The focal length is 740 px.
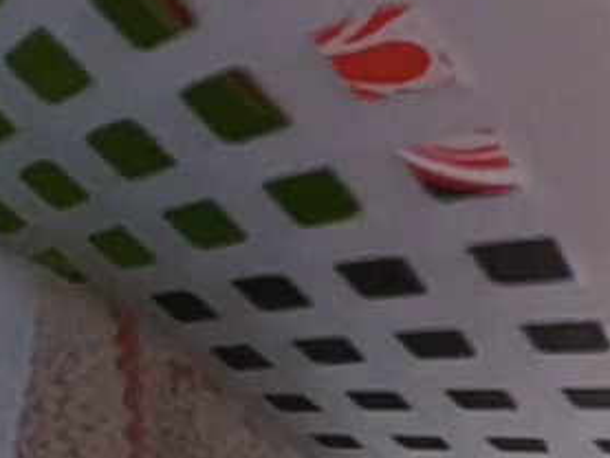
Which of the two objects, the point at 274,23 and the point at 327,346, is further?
the point at 327,346

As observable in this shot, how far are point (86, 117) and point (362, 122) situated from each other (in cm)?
2.5

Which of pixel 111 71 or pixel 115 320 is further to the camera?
pixel 115 320

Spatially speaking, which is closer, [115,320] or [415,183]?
[415,183]

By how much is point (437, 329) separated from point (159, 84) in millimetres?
34

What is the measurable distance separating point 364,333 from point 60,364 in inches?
1.26

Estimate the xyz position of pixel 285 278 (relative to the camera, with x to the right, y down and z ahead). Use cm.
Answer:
(-0.2, 0.5, 7.2)

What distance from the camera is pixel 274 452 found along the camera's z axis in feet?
0.306

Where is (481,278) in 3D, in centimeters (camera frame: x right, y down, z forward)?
(1.5, 0.4, 6.2)

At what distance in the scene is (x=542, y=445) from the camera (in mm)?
79

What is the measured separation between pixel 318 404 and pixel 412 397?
0.014 metres

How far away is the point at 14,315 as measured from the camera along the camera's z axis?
0.074m

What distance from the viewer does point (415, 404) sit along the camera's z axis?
0.081m

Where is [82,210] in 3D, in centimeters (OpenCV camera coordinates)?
(-2.3, -0.2, 7.4)

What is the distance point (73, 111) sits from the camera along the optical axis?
62 millimetres

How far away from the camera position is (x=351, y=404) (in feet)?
0.284

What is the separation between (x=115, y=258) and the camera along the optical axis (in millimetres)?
79

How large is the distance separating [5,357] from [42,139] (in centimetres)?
2.3

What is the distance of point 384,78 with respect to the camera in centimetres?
5.0

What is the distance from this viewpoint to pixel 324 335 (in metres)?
0.077

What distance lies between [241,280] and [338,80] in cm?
3.0
